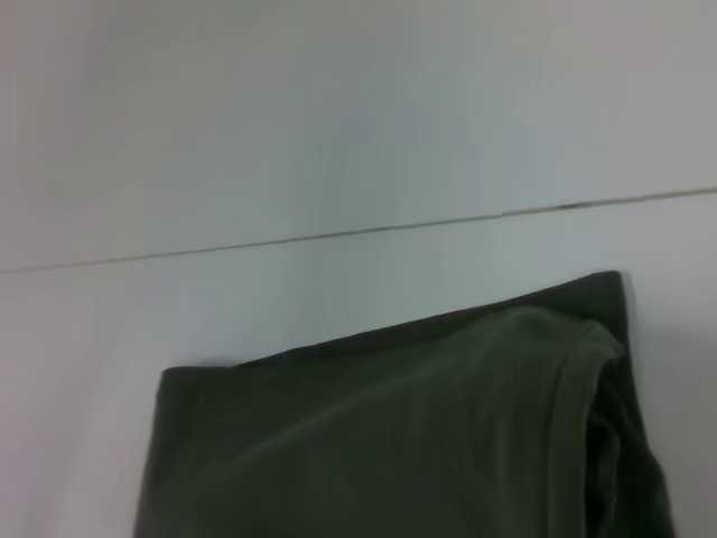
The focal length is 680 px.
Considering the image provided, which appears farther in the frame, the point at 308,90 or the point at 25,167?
the point at 25,167

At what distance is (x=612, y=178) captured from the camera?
1.103 feet

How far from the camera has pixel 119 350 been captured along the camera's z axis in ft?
1.443

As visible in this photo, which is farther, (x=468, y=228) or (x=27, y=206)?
(x=27, y=206)

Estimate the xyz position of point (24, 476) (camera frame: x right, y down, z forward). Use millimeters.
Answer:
(-213, 128, 427)

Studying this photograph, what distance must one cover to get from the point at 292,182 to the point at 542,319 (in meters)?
0.195

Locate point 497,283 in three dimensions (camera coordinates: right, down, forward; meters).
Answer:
(0.066, 0.006, 0.338)

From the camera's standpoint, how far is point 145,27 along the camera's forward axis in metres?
0.612

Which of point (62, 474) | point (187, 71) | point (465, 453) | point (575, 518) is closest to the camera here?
point (575, 518)

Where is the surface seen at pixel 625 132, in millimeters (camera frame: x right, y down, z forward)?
(131, -70, 344)

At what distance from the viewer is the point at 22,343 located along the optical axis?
48.8 cm

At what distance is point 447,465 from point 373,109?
0.232 metres

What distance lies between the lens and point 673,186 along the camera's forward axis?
1.049 feet

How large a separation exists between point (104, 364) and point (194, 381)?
80 millimetres

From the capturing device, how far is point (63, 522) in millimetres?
397

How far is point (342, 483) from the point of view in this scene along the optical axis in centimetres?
32.7

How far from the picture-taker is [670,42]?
1.171ft

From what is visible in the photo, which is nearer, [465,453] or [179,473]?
[465,453]

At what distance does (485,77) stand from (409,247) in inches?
4.55

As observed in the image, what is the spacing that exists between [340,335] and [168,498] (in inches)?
5.04

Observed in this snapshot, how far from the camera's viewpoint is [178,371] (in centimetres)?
40.7

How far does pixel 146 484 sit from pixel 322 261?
0.520ft

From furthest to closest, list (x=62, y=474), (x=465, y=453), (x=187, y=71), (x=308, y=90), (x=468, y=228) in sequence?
(x=187, y=71)
(x=308, y=90)
(x=62, y=474)
(x=468, y=228)
(x=465, y=453)
